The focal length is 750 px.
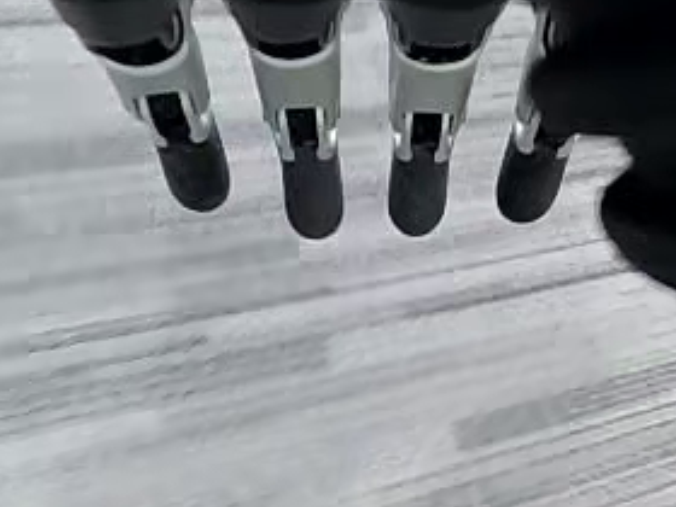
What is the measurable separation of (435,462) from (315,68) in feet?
1.58

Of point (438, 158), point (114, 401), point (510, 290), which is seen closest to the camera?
point (438, 158)

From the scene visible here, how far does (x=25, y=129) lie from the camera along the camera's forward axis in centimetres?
56.8

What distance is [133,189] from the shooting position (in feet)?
1.89

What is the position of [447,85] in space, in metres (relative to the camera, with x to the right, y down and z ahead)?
(0.021, -0.032, 0.149)

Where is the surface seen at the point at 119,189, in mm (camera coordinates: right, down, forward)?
(-163, -47, 573)

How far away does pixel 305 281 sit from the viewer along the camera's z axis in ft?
1.93

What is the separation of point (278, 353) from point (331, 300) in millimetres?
60

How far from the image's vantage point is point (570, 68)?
0.213 ft

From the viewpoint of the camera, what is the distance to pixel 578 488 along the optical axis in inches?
23.46

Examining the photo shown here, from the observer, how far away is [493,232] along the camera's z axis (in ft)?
2.12

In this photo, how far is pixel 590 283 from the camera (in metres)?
0.66

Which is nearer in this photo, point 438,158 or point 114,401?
point 438,158

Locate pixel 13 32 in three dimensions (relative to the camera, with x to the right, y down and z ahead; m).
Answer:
(-0.239, -0.162, 0.582)

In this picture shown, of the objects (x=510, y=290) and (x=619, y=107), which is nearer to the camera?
(x=619, y=107)

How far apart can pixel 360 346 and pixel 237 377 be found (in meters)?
0.10

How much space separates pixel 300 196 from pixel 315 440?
39.6 cm

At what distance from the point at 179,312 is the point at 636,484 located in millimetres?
397

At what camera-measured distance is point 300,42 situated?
0.424ft

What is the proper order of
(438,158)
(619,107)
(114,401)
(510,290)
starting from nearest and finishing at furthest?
(619,107)
(438,158)
(114,401)
(510,290)

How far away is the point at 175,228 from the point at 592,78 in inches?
20.98

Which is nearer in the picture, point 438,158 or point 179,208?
point 438,158

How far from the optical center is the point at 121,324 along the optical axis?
548 mm
